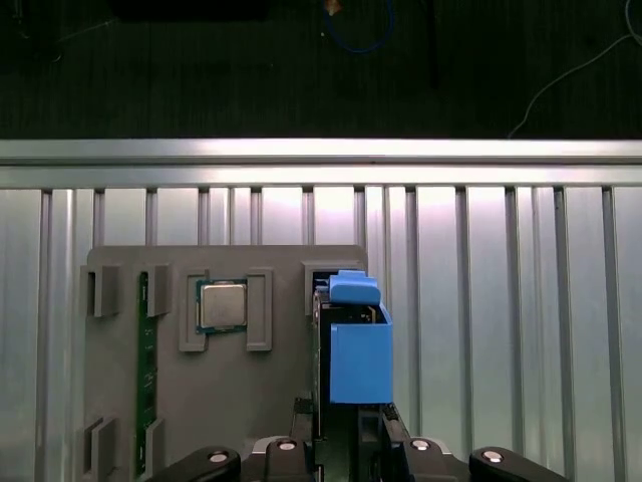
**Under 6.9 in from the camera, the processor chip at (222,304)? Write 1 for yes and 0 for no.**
0

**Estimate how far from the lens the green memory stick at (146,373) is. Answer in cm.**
27.3 cm.

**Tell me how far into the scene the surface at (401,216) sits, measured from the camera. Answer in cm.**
30.5 cm.

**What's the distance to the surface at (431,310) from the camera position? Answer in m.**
0.302 m.

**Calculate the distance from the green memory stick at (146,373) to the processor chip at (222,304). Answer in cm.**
6.9 cm.

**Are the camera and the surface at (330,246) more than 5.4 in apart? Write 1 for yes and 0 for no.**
1

